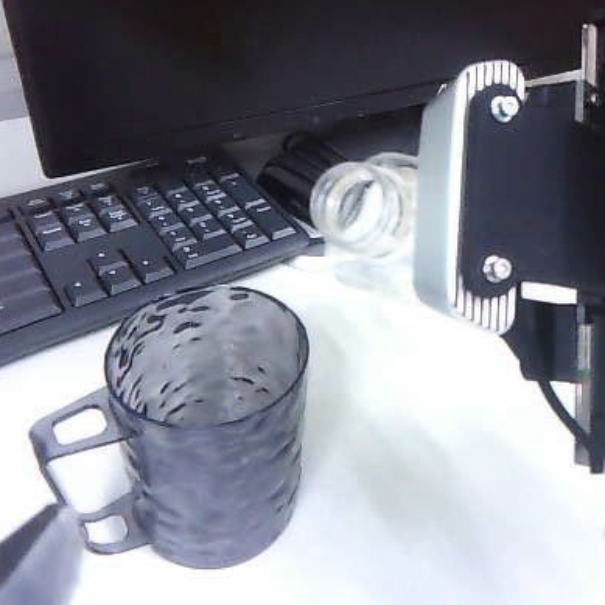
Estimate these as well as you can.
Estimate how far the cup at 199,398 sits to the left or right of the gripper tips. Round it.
Left 4 inches.
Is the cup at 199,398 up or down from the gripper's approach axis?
Down.
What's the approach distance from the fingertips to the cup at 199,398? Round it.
Approximately 8 inches.
